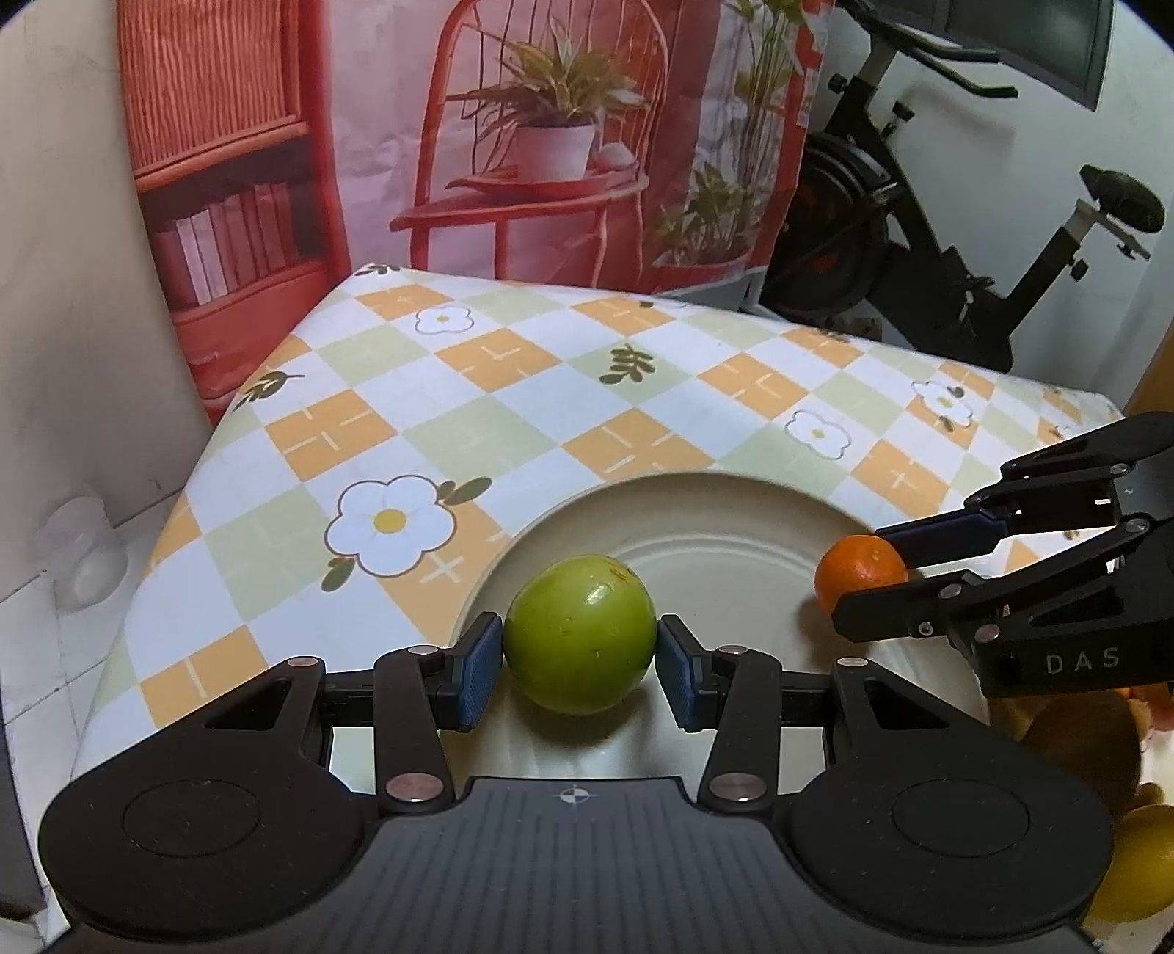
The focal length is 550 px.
In the real world, how wide is the round green fruit at (580, 644)? No need to be exact. Tell me briefly.
=> The round green fruit at (580, 644): about 4 cm.
Please compare the cream plate at (734, 514) and the exercise bike at (932, 284) and say which is nearer to the camera. Tell me briefly.
=> the cream plate
Find the depth of the mandarin at (858, 572). No need to be exact. Answer in a sentence.
=> The camera is 17 cm from the mandarin at (858, 572).
Judging from the image, how far is the cream plate at (734, 514) from the checked flower cloth at (513, 411)? No need to be exact. Answer in a sentence.
=> I'd say 13 cm.
